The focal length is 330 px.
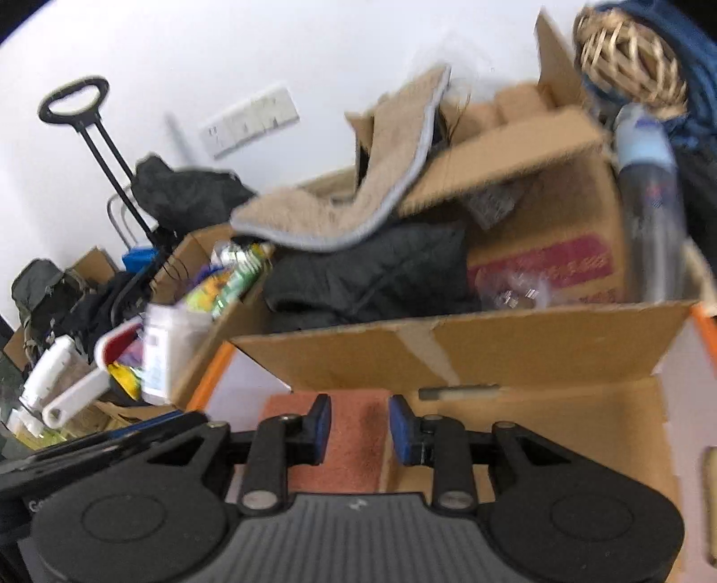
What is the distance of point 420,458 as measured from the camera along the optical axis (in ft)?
0.310

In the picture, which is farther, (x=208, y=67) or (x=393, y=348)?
(x=208, y=67)

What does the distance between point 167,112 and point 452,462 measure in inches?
36.48

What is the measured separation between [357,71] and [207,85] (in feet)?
1.153

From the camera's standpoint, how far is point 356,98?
555 millimetres

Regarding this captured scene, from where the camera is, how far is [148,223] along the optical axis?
1.906ft

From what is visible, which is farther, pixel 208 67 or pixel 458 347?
pixel 208 67

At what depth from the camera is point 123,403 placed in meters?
0.285

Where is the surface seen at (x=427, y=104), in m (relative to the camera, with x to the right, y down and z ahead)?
(0.074, -0.239, 0.302)

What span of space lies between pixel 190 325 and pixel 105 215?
1.050 meters

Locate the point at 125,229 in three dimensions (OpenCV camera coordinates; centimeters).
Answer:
(-80.5, -32.4, 90.7)

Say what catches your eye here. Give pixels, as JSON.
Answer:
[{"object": "woven ball", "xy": [628, 58]}, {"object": "clear bottle", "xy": [650, 193]}]

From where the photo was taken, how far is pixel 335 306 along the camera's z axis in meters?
0.242

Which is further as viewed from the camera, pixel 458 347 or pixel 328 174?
pixel 328 174

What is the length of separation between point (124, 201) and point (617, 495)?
0.759 meters

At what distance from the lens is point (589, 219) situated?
24.6cm

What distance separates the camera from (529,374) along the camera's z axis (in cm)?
20.3

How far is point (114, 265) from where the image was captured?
104.6cm
